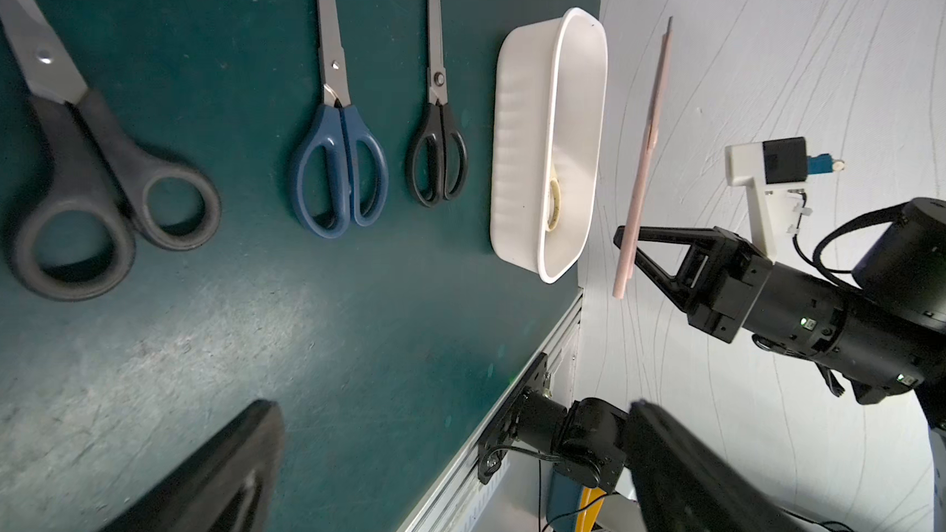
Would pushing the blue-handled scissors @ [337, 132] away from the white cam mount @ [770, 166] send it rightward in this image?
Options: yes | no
no
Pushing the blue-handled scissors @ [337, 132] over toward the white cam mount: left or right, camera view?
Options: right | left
right
